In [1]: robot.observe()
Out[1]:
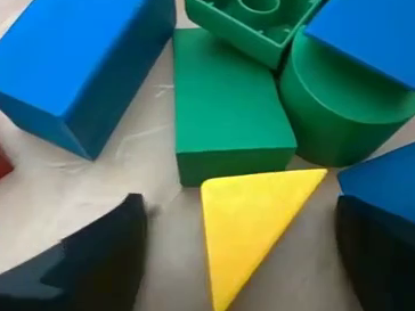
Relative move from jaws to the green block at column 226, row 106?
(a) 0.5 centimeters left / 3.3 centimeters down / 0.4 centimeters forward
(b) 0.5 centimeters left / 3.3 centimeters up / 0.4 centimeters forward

b

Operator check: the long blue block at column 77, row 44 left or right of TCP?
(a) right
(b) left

b

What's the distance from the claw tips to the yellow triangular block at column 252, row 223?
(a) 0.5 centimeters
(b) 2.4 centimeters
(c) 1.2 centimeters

b

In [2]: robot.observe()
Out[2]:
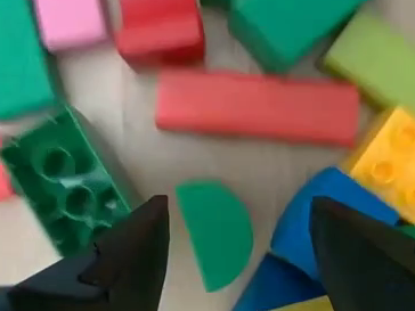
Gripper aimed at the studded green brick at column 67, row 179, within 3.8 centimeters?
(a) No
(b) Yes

a

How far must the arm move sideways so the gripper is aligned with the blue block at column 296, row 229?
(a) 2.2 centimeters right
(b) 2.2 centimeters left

a

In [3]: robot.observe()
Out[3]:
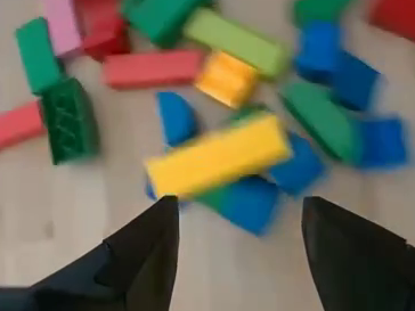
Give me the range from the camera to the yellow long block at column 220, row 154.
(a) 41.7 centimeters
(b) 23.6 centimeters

b

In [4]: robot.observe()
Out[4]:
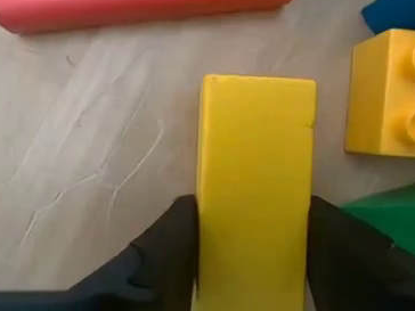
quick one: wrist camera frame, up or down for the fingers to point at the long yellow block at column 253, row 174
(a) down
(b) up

b

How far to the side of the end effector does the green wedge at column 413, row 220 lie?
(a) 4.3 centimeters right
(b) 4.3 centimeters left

a

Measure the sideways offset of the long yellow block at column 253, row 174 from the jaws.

0.2 centimeters right

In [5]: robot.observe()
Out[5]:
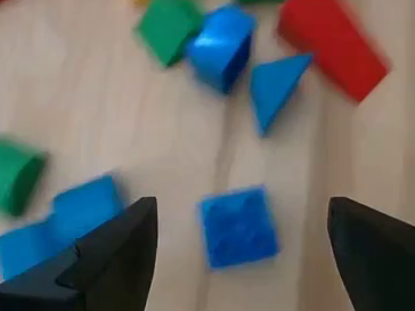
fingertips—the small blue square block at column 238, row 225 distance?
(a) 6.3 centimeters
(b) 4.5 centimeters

a

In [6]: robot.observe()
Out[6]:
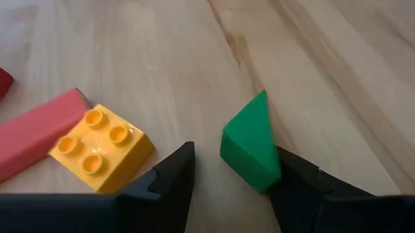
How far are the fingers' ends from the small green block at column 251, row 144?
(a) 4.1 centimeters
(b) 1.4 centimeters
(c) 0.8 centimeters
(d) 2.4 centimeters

d

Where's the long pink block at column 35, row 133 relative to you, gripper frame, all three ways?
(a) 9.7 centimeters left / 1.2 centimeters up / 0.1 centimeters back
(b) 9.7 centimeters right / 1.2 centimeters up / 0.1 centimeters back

a

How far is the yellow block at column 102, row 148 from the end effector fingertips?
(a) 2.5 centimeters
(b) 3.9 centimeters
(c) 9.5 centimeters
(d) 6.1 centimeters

d

